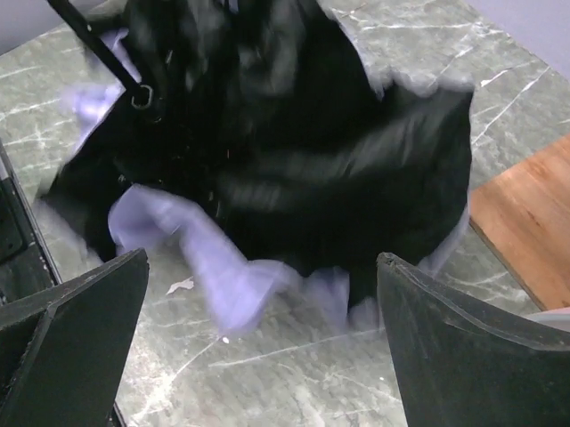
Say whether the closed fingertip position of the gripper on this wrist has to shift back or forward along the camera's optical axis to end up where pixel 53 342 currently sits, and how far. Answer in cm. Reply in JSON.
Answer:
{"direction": "back", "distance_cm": 6.3}

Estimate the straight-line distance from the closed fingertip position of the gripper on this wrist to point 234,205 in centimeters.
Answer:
15.6

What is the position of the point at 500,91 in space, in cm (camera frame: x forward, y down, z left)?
(53.6, -16.9, -29.8)

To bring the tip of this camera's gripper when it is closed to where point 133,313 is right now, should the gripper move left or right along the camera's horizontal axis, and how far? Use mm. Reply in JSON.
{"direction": "left", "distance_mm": 43}

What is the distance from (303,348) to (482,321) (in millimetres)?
365

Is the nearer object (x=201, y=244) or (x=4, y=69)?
(x=201, y=244)

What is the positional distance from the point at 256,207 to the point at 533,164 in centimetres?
38.4

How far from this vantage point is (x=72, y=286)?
0.336 feet

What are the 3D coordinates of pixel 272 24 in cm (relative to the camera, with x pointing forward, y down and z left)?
(29.1, -14.3, 1.0)

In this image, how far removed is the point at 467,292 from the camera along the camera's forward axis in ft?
1.44

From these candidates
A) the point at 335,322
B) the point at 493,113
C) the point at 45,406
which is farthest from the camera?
the point at 493,113

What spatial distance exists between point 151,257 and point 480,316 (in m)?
0.44

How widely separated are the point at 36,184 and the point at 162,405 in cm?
34.1

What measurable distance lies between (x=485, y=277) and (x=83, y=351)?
1.462 feet

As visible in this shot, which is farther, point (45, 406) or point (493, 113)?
point (493, 113)

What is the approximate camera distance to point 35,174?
525mm

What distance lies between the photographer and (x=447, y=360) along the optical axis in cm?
8.8

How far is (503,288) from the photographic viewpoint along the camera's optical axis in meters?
0.44

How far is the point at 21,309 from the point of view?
0.09 metres

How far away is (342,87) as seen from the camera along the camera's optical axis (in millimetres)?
311

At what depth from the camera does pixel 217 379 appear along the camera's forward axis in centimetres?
41.6

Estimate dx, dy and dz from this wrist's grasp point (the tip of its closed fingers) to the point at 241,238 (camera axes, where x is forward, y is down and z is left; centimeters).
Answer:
(15.9, 0.2, 2.5)

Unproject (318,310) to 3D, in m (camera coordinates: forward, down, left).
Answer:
(0.438, 0.110, -0.037)

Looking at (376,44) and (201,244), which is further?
(376,44)

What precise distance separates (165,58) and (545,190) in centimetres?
44.9

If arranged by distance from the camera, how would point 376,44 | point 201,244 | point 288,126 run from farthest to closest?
point 376,44, point 288,126, point 201,244

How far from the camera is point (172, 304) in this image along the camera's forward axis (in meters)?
0.45
